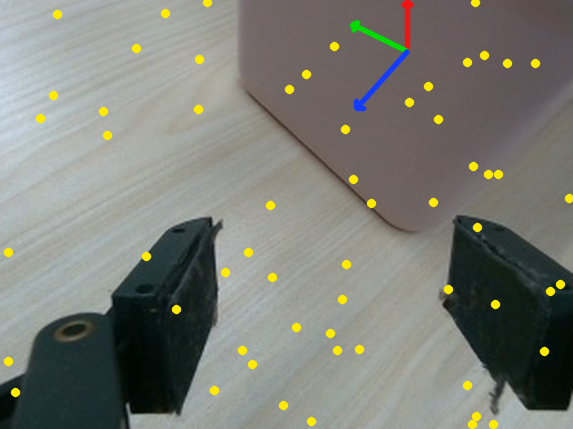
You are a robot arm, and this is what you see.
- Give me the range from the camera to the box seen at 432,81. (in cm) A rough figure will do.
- Around 14cm.
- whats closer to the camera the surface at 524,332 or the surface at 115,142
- Closer: the surface at 524,332
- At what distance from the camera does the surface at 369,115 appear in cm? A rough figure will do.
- Somewhere near 17cm.
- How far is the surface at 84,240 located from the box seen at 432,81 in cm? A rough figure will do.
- About 16cm.
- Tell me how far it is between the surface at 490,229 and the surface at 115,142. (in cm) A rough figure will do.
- Straight line: 19cm.
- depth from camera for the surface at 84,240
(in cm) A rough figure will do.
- That's 18cm.
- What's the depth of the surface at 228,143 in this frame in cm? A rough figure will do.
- About 22cm from the camera.
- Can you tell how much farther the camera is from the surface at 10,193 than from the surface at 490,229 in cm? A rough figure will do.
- I'd say 10cm.
